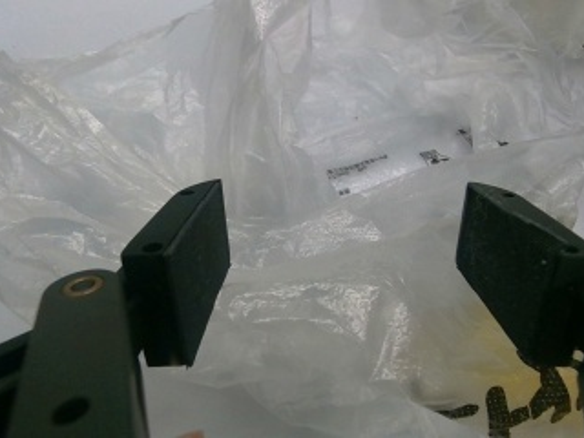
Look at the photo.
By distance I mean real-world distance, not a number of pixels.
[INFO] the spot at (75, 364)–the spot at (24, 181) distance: 6.9 in
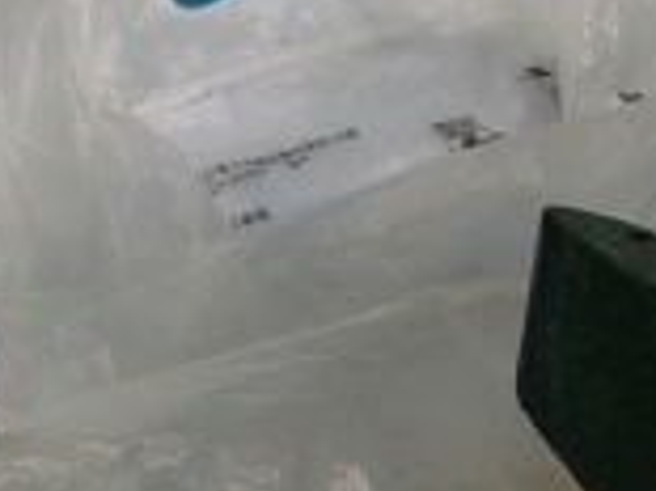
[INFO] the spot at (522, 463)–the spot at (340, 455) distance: 1.4 in
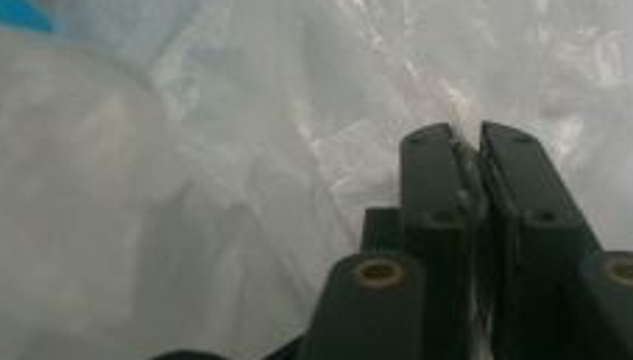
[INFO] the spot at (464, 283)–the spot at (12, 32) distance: 4.7 in
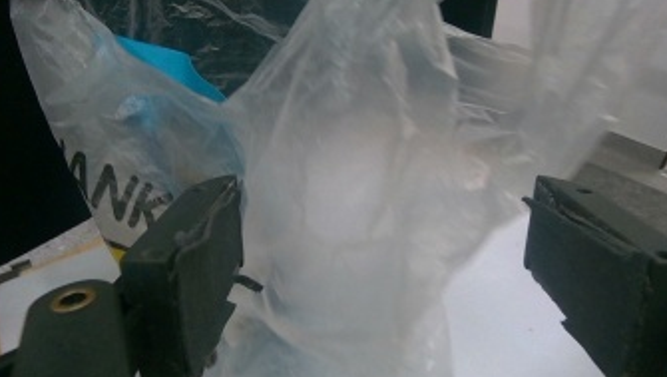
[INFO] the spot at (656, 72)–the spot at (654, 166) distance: 13.7 in
